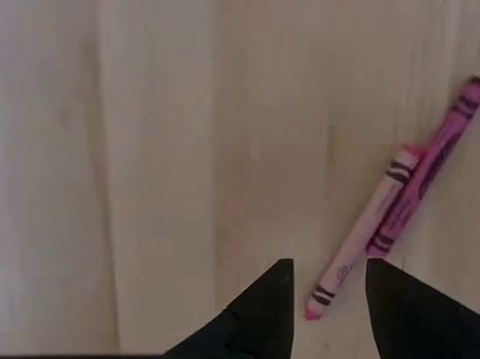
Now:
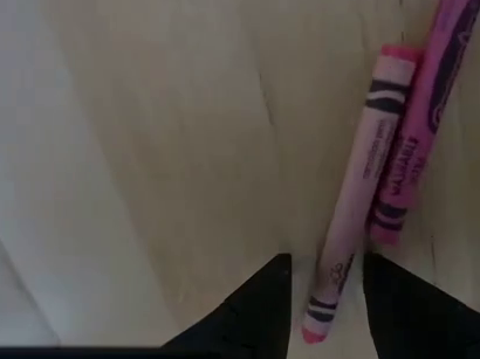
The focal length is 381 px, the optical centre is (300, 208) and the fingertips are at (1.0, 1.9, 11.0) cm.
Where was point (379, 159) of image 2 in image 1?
[386, 207]
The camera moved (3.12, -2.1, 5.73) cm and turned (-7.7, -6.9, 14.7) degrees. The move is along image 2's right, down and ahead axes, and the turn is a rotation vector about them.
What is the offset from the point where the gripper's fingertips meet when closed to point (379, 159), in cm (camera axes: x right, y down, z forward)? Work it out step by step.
In image 1: (386, 207)
Lens distortion: small
With the camera's turn undone = (386, 207) rotated by (7.7, 6.9, -14.7) degrees = (427, 126)
Shift in x = 427 - 379 = 48 px
Pixels from centre = 427 - 300 = 127 px
Depth = (focal length * move right - pixels from centre * move ahead) / shift = (381 * 3.12 - 127 * 5.73) / 48 = (1188.72 - 727.71) / 48 = 461.01 / 48 = 9.6 cm
Right of the camera = (x - centre x) * depth / focal length = (379 - 300) * 9.6 / 381 = 2.0 cm
Down from the camera = (y - centre y) * depth / focal length = (159 - 208) * 9.6 / 381 = -1.2 cm
From the fingertips = (right, down, depth) - fingertips = (2.0, -1.2, 9.6) - (1.0, 1.9, 11.0) = (1.0, -3.1, -1.4) cm
Is that point where the fingertips would close? no
